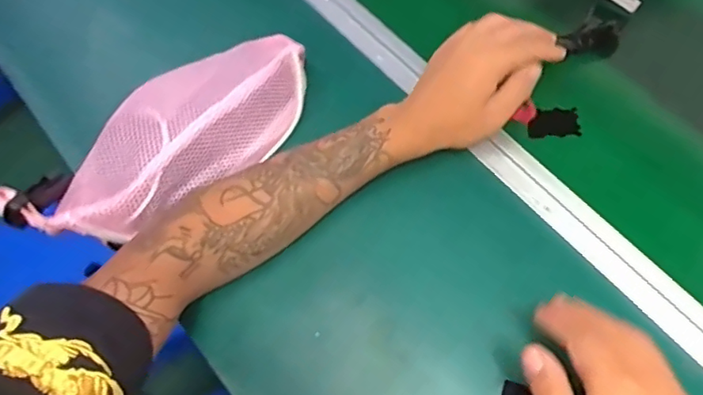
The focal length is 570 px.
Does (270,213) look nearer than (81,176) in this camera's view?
Yes

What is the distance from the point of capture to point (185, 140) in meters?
0.495

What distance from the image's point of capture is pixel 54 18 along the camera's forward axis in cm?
122.1

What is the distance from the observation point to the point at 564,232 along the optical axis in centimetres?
49.1

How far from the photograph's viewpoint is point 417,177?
516mm

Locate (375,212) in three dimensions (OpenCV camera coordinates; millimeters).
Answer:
(23, 13, 510)

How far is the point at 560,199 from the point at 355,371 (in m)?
0.250

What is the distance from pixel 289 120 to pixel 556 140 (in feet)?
1.127

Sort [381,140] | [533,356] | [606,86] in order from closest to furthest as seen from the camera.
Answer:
1. [533,356]
2. [381,140]
3. [606,86]

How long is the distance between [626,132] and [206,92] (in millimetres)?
496

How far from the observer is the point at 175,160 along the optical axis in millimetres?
491

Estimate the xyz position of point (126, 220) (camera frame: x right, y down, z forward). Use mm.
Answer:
(-187, 19, 490)

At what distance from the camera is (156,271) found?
415 mm

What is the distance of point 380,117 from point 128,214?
229 millimetres

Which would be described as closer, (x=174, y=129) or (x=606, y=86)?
(x=174, y=129)

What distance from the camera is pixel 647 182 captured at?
2.258 ft

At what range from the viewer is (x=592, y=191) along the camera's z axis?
70.5 centimetres

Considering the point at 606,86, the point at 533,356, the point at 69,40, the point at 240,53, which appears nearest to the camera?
the point at 533,356

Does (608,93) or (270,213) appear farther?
(608,93)

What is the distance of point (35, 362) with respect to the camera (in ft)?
1.001

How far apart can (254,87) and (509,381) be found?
1.116 feet

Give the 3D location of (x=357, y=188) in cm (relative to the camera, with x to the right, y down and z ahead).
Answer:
(0.6, -0.8, 50.6)

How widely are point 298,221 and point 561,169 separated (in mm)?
390
